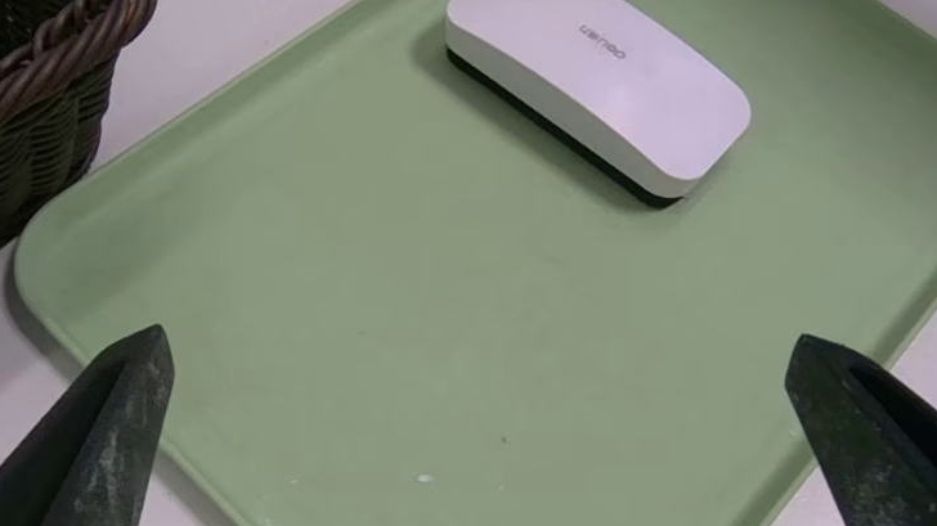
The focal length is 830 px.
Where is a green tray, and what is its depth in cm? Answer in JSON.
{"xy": [484, 432], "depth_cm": 29.7}
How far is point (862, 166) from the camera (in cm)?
36.2
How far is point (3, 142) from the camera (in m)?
0.245
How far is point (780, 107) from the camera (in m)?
0.372
